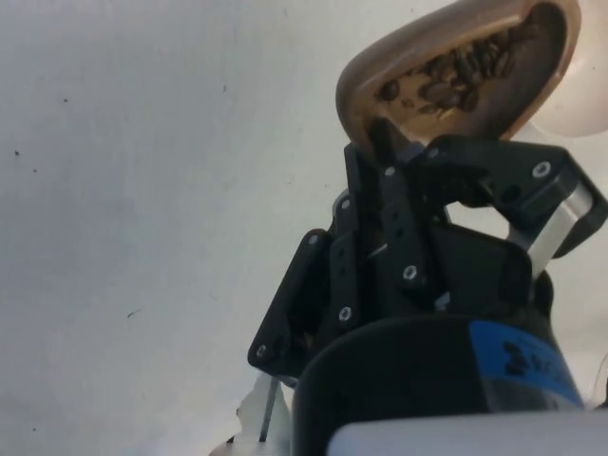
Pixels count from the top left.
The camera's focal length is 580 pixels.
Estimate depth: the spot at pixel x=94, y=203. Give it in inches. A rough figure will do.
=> 19 in
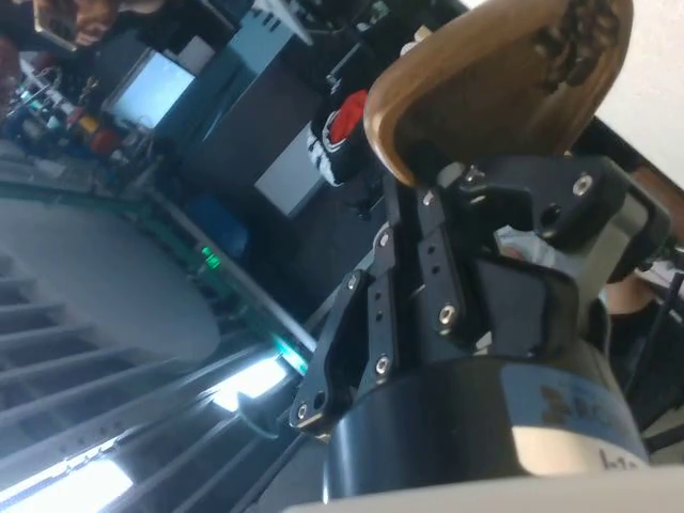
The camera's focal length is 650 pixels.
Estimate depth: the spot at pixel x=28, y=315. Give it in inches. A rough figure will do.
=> 128 in
